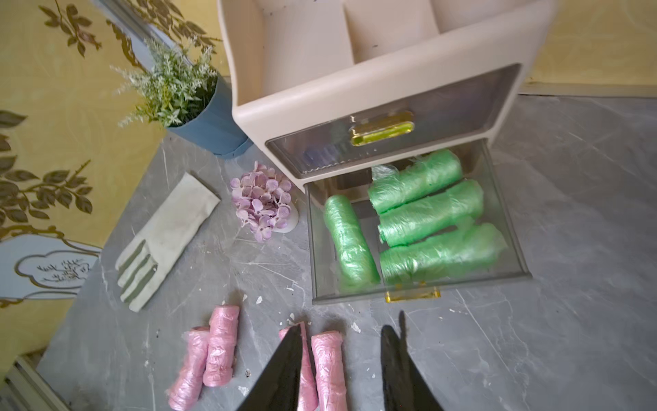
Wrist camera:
Q: Which sits closer to the frame's right border: the blue potted plant located at x=183, y=90 or the green roll located at x=436, y=170?
A: the green roll
Q: Which way should the camera pan to push the green roll located at x=436, y=170 further from the centre of the view, left or right?
A: left
Q: To get the blue potted plant located at x=183, y=90 closer to the gripper, should someone slide it right or left in the camera image?
A: right
